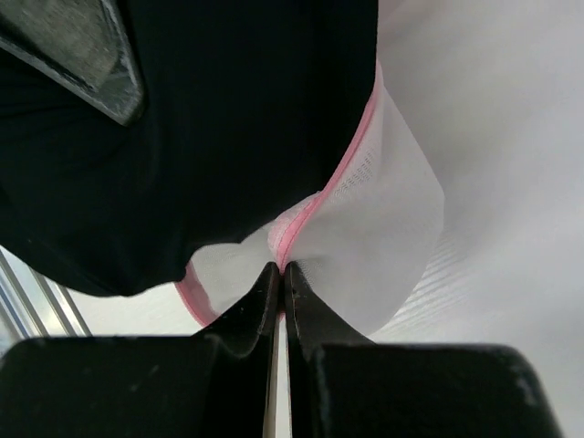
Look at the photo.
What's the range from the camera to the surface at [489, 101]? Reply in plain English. The camera sees the surface at [489, 101] at a depth of 210 mm.
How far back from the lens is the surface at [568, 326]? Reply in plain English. Relative to the camera, the surface at [568, 326] sits at a depth of 224 mm.
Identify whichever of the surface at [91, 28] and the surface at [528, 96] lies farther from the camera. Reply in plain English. Of the surface at [91, 28] and the surface at [528, 96], the one sitting further away is the surface at [528, 96].
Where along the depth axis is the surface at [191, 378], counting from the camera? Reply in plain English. From the lens, the surface at [191, 378] is about 32 mm away.
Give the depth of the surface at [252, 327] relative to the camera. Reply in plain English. Seen from the camera, the surface at [252, 327] lies at a depth of 82 mm.
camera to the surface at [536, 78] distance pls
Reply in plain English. In this image, the depth of the surface at [536, 78] is roughly 202 mm.
